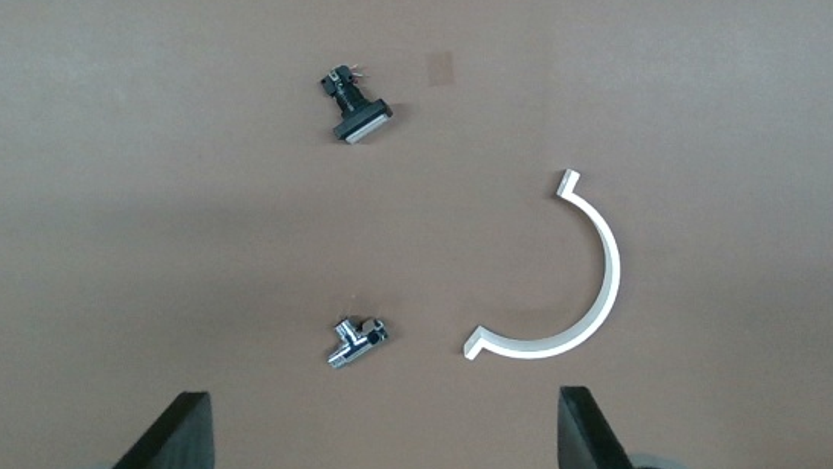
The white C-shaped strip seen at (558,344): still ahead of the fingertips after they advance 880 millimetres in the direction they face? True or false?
False
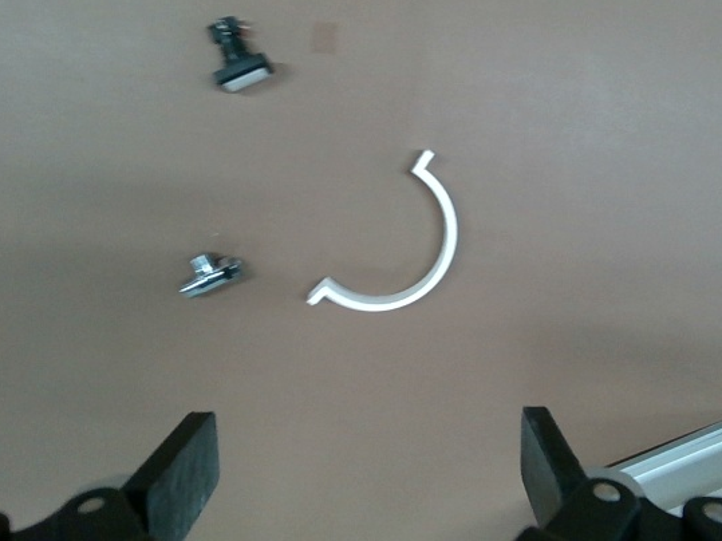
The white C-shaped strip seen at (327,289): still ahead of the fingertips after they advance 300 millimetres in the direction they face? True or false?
True
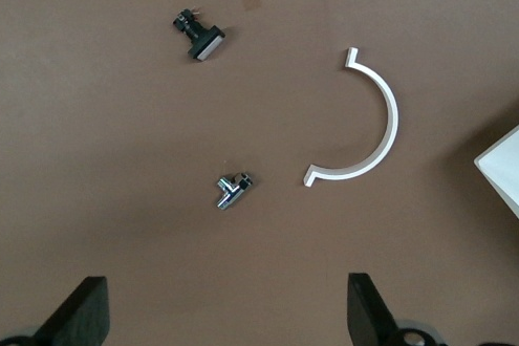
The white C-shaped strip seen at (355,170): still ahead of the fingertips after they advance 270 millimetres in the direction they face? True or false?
True
